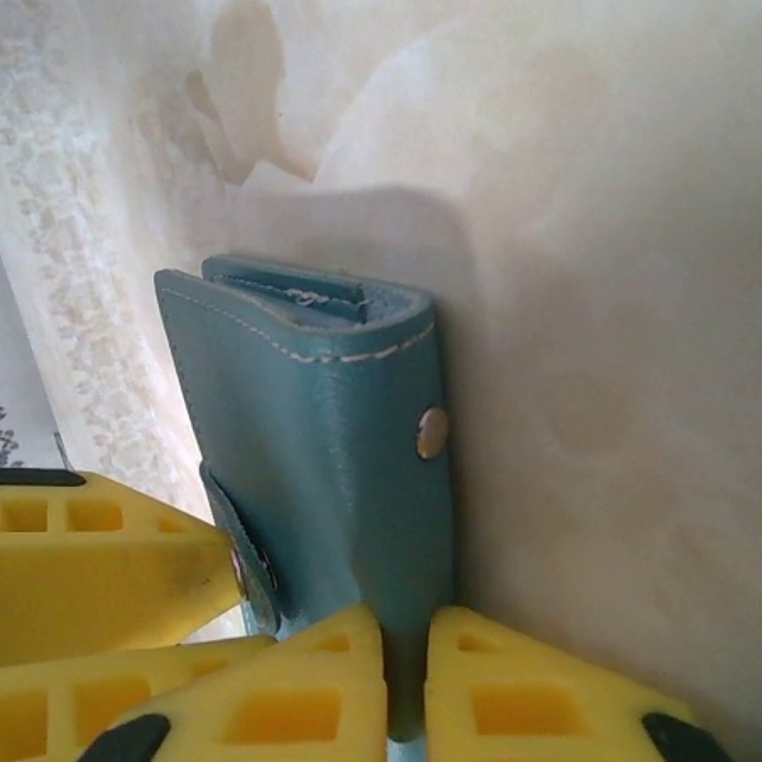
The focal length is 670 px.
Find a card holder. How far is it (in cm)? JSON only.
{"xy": [310, 367], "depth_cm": 7.4}
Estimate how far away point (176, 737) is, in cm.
6.0
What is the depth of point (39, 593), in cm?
11.7
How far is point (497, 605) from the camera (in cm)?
9.2
